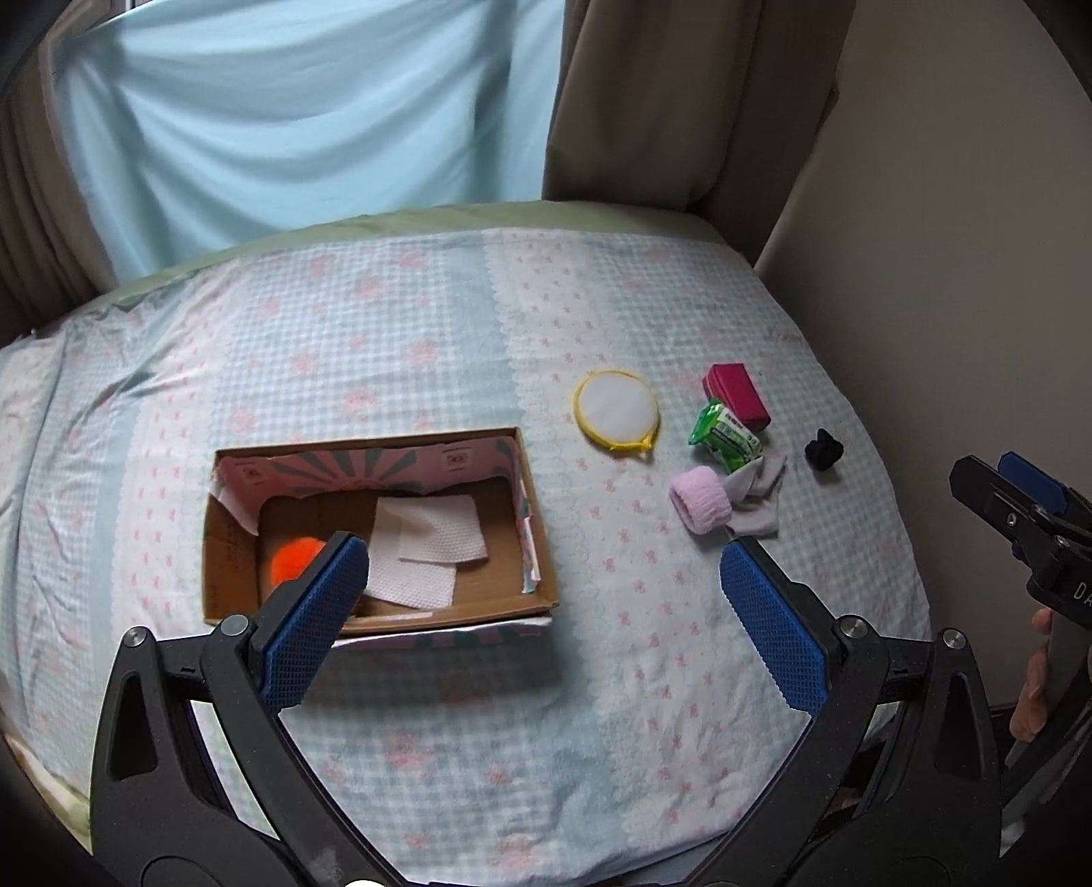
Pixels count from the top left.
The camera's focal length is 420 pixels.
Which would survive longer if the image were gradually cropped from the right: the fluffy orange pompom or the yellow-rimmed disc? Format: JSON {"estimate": "the fluffy orange pompom"}
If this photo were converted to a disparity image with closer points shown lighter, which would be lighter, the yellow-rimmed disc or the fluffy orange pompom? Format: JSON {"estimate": "the fluffy orange pompom"}
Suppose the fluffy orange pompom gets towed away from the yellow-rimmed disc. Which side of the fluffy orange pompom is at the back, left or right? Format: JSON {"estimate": "right"}
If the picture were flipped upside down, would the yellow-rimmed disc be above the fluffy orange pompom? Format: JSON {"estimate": "no"}
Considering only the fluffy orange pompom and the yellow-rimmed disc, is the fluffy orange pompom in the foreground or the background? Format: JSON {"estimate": "the foreground"}
